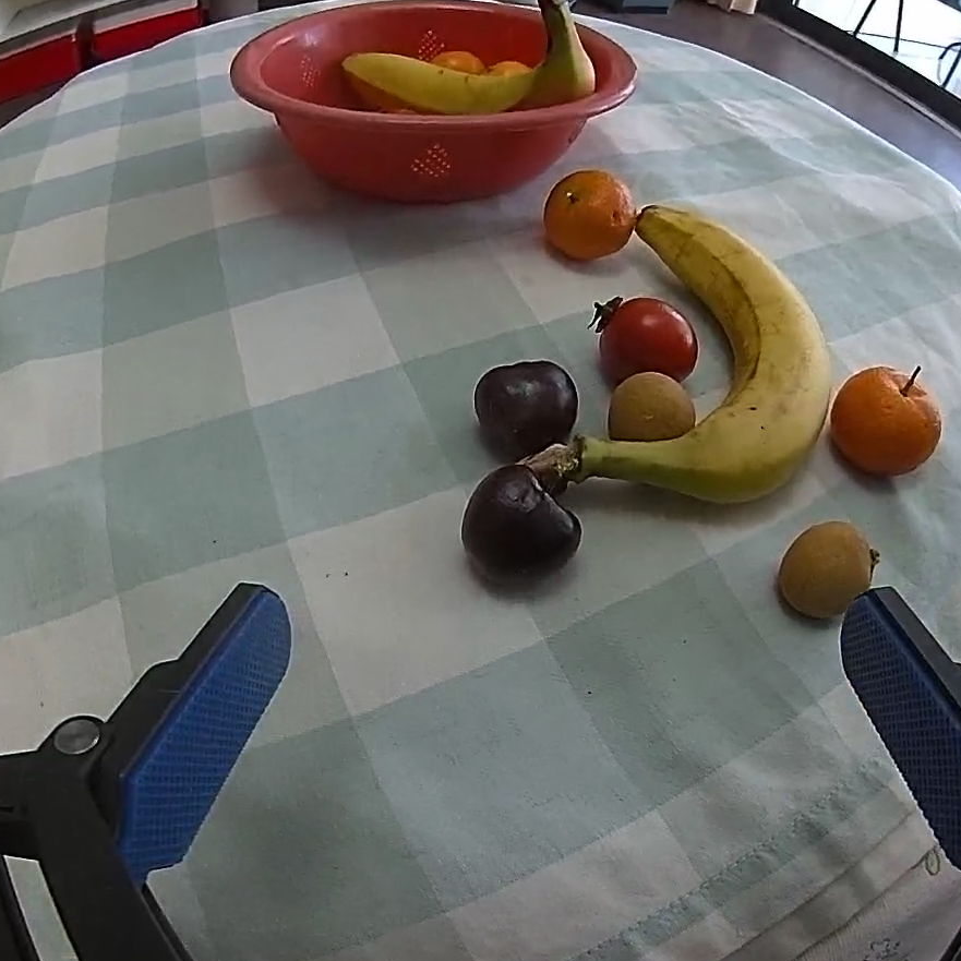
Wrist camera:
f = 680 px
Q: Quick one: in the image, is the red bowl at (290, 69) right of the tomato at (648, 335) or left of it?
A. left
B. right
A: A
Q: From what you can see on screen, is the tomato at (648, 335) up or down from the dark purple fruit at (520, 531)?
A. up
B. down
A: A
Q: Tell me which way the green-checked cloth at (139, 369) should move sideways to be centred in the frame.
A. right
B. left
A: A
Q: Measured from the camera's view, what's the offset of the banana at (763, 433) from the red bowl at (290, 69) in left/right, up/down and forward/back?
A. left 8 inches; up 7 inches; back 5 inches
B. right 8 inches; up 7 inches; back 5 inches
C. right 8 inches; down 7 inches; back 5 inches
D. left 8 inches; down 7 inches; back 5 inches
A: C
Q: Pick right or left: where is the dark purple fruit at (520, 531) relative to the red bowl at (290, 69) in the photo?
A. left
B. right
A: B
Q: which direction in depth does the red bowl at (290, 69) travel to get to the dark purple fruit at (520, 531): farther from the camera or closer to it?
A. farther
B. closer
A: B
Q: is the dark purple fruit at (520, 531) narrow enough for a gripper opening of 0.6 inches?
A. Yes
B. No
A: B
